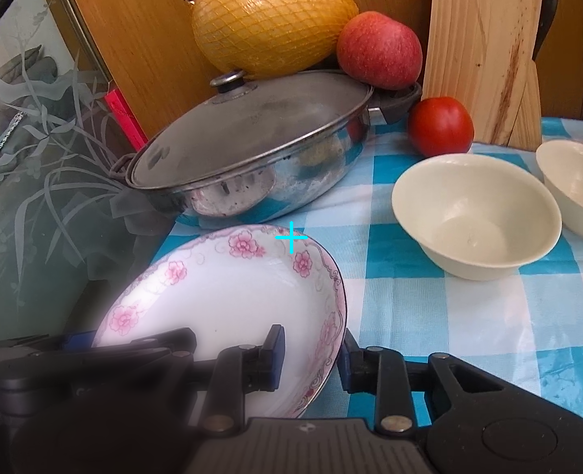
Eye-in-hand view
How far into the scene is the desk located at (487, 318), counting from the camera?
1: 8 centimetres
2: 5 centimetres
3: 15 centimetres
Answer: 3
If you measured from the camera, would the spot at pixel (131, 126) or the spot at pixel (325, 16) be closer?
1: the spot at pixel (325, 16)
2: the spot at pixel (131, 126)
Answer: 1
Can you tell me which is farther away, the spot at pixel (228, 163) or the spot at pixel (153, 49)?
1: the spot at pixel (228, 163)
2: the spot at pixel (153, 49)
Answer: 2
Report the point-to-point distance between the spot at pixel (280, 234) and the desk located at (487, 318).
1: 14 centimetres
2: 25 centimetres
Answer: 1
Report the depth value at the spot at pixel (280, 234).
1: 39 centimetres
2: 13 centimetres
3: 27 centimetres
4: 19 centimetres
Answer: 4
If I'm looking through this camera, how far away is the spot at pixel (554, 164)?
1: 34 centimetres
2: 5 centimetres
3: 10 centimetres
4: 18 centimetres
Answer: 4
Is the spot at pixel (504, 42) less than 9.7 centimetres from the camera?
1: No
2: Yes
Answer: 1
